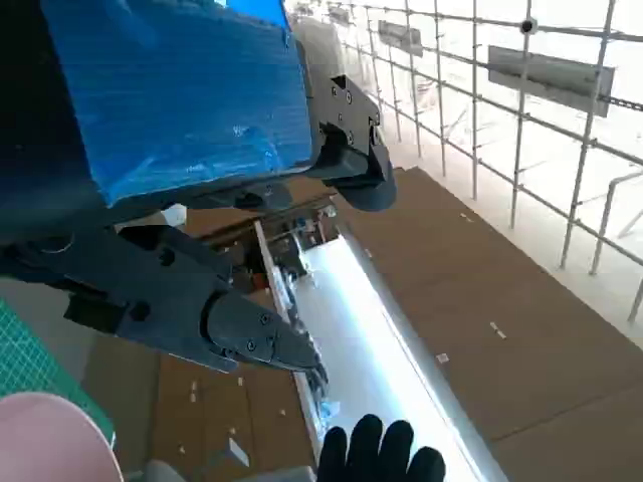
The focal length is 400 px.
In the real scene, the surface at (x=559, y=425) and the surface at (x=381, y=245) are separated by 161 cm, point to point.
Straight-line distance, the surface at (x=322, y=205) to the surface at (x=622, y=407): 293 cm.
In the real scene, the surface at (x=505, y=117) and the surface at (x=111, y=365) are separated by 323 cm, point to point.
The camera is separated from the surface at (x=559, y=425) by 160 cm.
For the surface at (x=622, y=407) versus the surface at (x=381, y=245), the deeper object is the surface at (x=381, y=245).
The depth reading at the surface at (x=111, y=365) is 195 cm.
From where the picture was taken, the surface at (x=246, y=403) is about 205 cm away.
